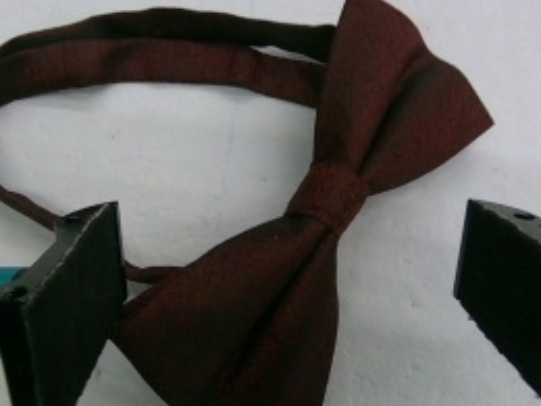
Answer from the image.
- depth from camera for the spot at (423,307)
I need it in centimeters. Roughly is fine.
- around 13 centimeters
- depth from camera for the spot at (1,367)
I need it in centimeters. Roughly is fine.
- around 11 centimeters
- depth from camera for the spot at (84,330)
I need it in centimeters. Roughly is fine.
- around 8 centimeters
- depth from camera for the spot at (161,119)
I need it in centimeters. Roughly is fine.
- around 15 centimeters
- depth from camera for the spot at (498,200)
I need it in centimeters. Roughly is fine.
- around 14 centimeters
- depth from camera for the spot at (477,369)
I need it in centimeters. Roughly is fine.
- around 12 centimeters
